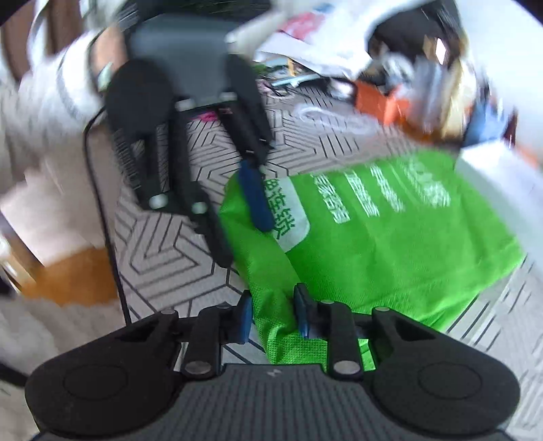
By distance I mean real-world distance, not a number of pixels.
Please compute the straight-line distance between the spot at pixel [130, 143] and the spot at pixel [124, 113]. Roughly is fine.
15 mm
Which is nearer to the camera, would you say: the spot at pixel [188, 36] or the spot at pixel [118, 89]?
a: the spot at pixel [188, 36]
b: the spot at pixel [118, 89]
b: the spot at pixel [118, 89]
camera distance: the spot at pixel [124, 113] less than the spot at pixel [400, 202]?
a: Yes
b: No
a: Yes
